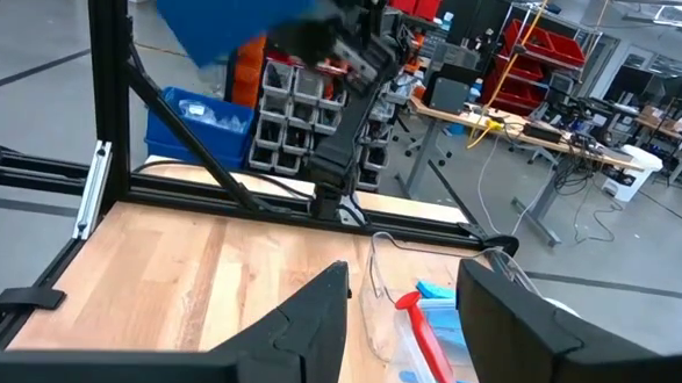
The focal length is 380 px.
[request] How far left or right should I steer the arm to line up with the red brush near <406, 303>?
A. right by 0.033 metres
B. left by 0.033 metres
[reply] A. right by 0.033 metres
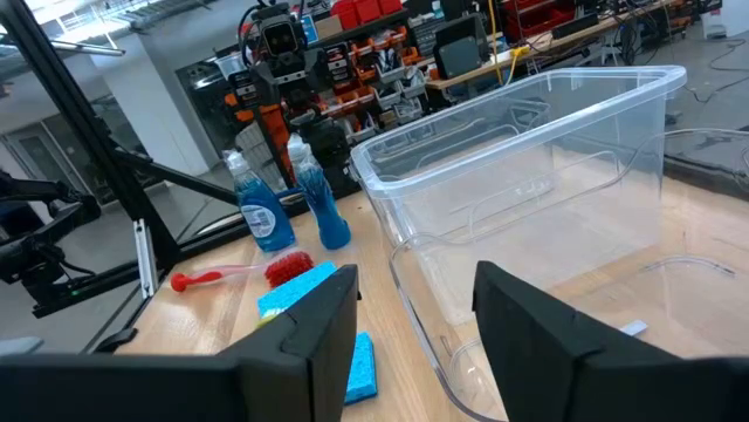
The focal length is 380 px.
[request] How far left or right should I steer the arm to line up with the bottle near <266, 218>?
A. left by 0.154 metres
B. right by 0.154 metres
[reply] A. left by 0.154 metres
